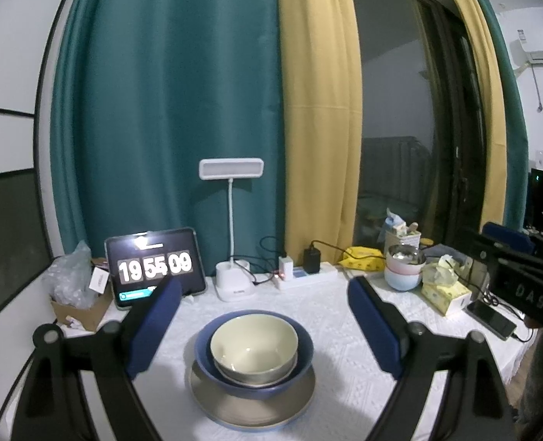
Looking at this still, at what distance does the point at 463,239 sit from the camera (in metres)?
0.991

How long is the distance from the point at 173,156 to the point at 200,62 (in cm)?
26.9

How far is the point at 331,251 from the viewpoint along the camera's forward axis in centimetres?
73.8

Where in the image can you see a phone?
[492, 318]

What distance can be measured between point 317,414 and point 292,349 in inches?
5.01

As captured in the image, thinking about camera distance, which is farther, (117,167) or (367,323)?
(117,167)

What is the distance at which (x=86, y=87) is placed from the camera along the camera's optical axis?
0.415 meters

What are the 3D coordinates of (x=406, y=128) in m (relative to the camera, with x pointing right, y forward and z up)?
(0.752, 1.094, 0.501)

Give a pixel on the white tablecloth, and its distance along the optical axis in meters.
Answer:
(341, 334), 0.452 meters

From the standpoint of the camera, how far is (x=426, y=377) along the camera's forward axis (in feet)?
0.158

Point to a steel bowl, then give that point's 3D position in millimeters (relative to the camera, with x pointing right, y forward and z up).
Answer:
(405, 270), at (345, 532, -129)

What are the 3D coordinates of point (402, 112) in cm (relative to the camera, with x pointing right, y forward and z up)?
(71.7, 105.6, 58.2)

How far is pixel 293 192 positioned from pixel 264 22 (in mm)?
517

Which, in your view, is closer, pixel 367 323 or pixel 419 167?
pixel 367 323

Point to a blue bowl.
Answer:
(303,353)

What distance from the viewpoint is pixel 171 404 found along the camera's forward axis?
26.6 centimetres

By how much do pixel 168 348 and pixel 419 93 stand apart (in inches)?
63.47

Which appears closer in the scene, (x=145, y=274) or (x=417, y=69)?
(x=145, y=274)

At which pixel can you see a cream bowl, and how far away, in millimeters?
(254, 343), 338 millimeters

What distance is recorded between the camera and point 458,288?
0.443 meters

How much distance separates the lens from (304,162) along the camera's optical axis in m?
0.615

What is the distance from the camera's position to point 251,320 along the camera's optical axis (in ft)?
1.118

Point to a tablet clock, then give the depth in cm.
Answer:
[156, 266], 54.7 cm
